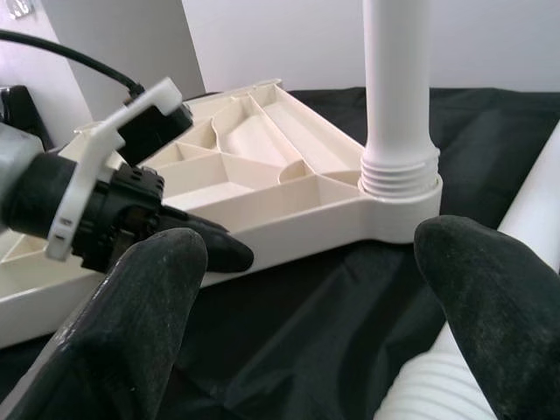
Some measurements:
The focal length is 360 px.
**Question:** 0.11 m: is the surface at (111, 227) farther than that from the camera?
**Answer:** yes

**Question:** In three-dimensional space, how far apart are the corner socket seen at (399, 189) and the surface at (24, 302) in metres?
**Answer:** I get 0.249 m.

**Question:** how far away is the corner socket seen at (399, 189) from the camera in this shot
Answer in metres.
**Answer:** I'd estimate 0.229 m.

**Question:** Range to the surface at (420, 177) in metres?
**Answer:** Roughly 0.227 m from the viewpoint.

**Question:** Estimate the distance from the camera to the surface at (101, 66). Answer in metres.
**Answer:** Roughly 0.199 m.

